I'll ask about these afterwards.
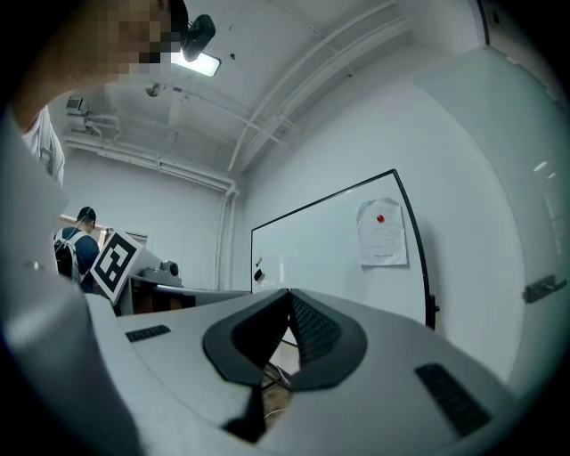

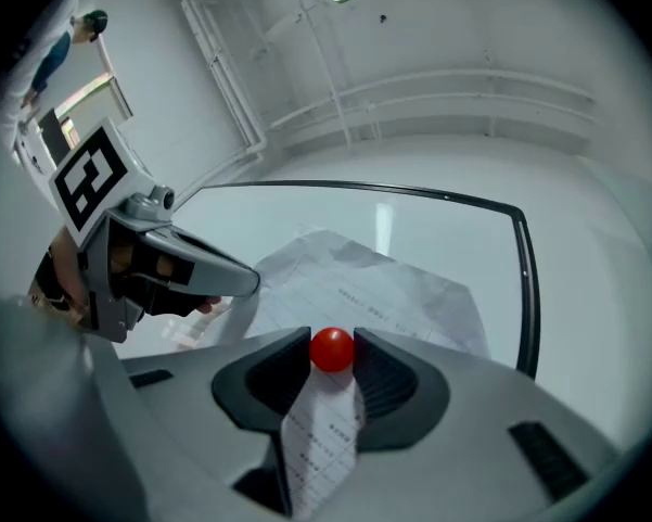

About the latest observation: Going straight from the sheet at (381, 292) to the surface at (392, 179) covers 0.92 metres.
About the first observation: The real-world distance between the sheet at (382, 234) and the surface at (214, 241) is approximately 2.28 metres.
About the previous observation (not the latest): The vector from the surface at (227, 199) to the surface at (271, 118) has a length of 1.59 metres.
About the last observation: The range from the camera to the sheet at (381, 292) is 0.12 metres.
